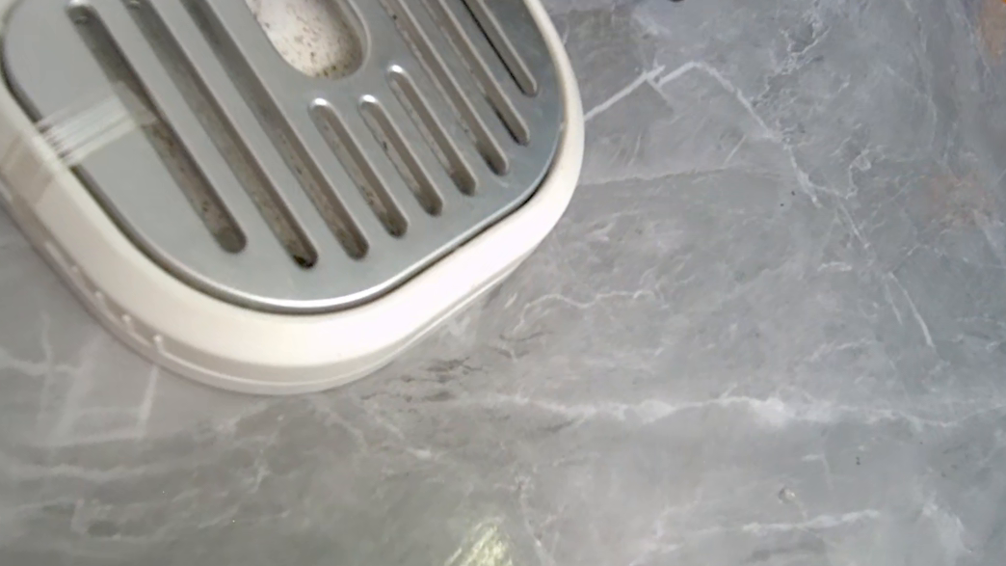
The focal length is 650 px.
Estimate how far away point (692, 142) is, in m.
0.20
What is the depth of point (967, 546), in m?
0.20
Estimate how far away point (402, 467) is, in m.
0.14
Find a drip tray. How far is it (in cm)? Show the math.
Pixel: (293, 85)
Edges: (78, 175), (552, 48)
Apparent size = sqrt((552 - 78)^2 + (175 - 48)^2) = 491 px
True size: about 9.9 cm
Depth = focal length * true size / apparent size = 650 * 9.9 / 491 = 13.1 cm
